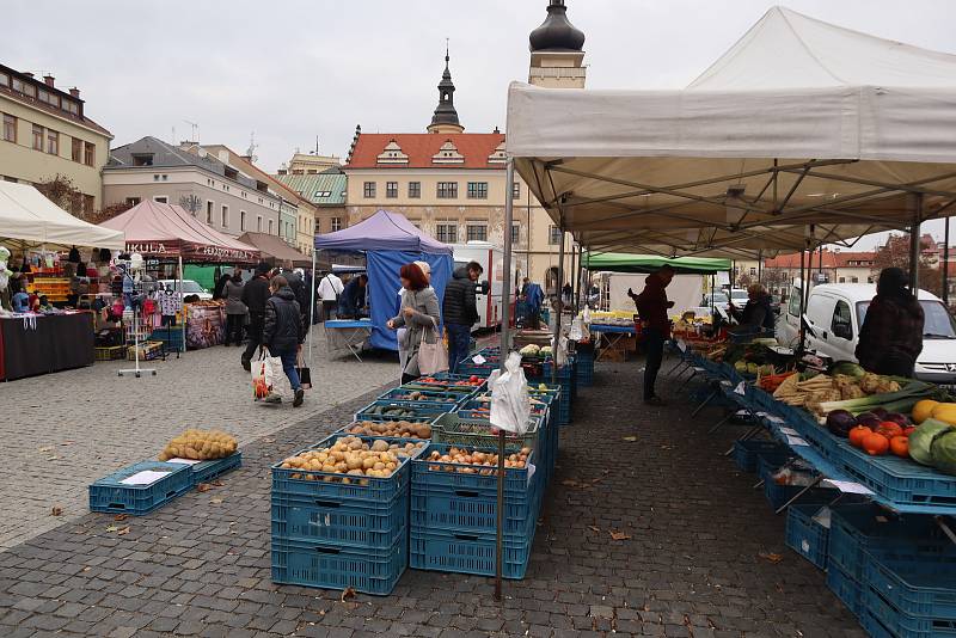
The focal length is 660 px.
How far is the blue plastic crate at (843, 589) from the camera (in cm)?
362.7
